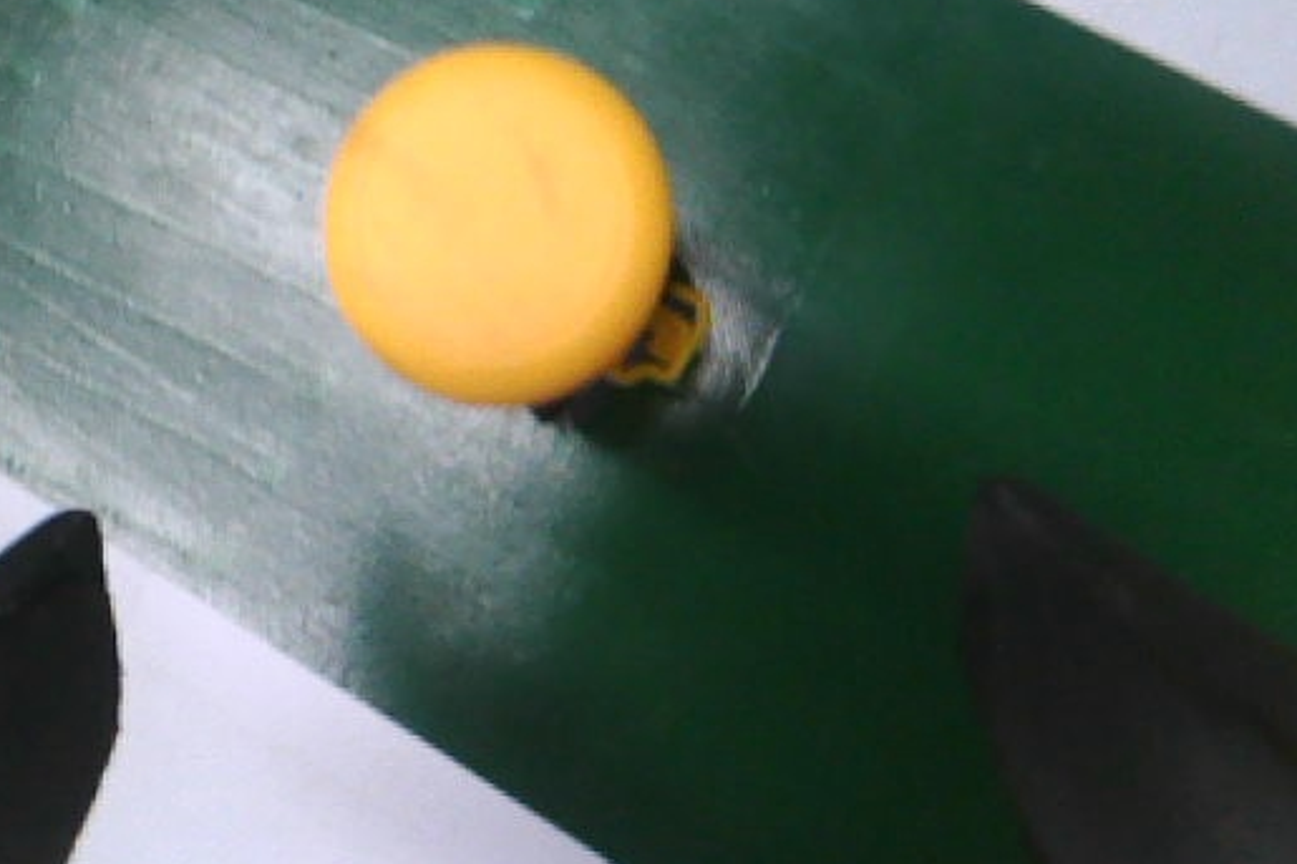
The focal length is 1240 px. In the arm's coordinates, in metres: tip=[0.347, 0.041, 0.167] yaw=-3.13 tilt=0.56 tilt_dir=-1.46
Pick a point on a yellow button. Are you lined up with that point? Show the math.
Yellow button: pixel (497, 192)
Spot straight below the gripper: (588, 556)
Offset right in the picture ≈ -0.006 m
Offset up in the picture ≈ 0.041 m
Picture right, in the arm's axes = (cos(yaw), sin(yaw)) = (cos(-3.13), sin(-3.13)) = (-1.000, -0.012)
Picture up, in the arm's axes = (-sin(yaw), cos(yaw)) = (0.012, -1.000)
Move = offset right × picture right + offset up × picture up = -0.006 × (-1.000, -0.012) + 0.041 × (0.012, -1.000) = (0.006, -0.041) m
Target = tip + move = (0.347, 0.041) + (0.006, -0.041) = (0.353, 0.000) m
Length of the move = √(0.006² + (-0.041)²) = 0.041 m
Lined up (within 0.02 m)? 0.041 ≥ 0.02, so no
